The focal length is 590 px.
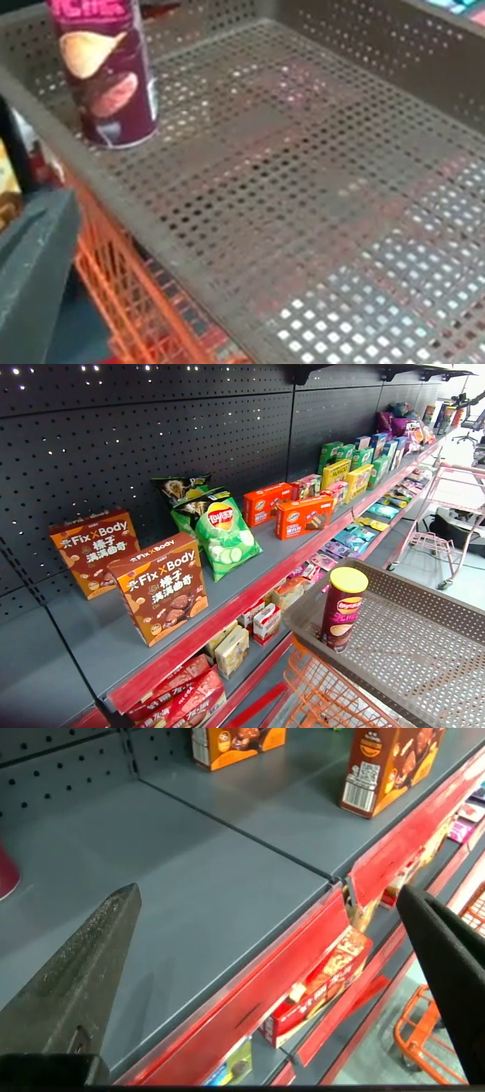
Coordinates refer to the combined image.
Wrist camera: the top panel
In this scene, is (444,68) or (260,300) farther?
(444,68)

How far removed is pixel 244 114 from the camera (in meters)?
0.52

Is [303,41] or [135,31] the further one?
[303,41]

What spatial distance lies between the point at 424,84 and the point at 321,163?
0.446 ft

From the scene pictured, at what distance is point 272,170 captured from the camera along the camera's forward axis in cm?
46.9

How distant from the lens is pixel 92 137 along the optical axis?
480mm

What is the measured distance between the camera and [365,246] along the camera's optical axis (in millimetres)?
414

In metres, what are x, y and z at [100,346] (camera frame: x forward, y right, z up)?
(1.083, -0.262, -0.308)

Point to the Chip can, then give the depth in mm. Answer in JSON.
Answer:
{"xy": [95, 29], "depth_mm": 415}

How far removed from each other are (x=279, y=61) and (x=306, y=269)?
0.25 metres

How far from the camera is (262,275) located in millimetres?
394

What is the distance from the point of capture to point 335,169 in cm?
47.0

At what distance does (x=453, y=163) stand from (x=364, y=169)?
74mm

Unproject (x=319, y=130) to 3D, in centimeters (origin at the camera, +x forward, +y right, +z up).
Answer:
(50.4, 6.6, 4.3)

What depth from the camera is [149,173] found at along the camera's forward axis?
0.47m

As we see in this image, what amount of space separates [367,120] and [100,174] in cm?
25.8

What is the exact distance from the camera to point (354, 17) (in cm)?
57.1
